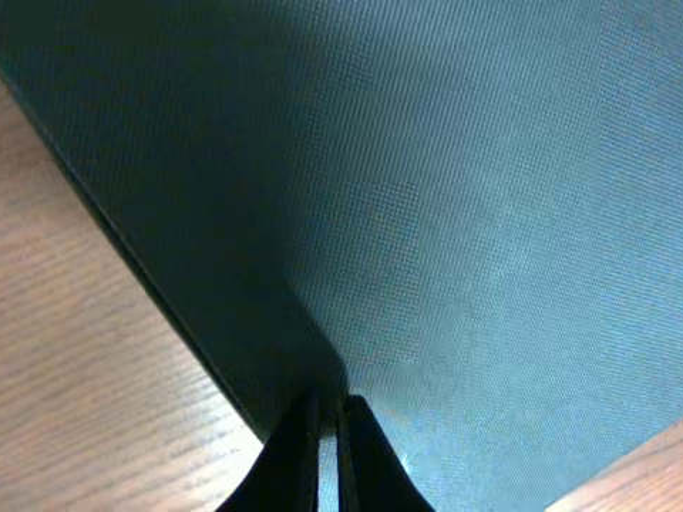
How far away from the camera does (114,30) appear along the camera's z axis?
3.24 inches

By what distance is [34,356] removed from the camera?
0.157 meters

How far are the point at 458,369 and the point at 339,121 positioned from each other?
0.194ft

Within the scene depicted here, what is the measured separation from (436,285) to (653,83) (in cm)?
7.1

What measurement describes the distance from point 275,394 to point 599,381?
0.078m

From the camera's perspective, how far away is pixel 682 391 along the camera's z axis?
0.116 metres

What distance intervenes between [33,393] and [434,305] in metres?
0.147

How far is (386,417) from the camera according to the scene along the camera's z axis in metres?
0.100

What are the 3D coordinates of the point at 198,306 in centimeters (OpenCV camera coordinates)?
(-2.8, 1.0, 9.0)

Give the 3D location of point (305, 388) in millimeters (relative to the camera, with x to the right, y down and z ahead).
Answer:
(-8, 27, 95)

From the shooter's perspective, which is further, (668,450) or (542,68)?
(668,450)

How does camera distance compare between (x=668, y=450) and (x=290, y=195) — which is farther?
(x=668, y=450)

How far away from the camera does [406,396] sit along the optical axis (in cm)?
10.1

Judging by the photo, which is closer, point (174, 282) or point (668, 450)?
point (174, 282)

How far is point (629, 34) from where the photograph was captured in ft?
0.346

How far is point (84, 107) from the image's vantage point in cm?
8.3

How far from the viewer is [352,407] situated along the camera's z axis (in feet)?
0.278

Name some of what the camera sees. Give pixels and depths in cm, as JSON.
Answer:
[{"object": "lid", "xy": [514, 214], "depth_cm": 10.2}]
